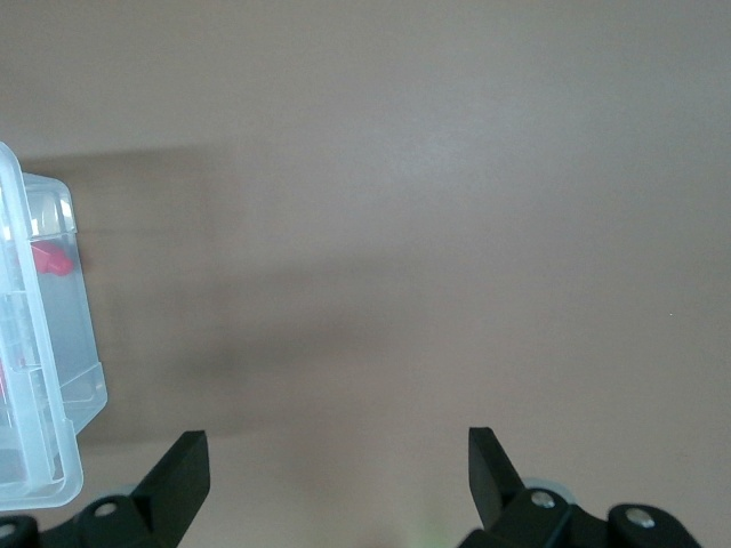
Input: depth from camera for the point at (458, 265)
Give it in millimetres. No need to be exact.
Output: 609
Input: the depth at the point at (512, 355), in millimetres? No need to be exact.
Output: 630
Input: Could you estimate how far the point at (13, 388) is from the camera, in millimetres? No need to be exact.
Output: 451
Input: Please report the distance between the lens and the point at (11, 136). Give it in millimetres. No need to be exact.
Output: 588
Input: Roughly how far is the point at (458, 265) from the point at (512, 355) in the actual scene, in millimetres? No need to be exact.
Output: 153
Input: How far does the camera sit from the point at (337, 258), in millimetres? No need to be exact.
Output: 610
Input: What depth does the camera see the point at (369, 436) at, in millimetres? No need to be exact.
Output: 655
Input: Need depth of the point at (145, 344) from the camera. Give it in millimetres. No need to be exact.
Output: 637
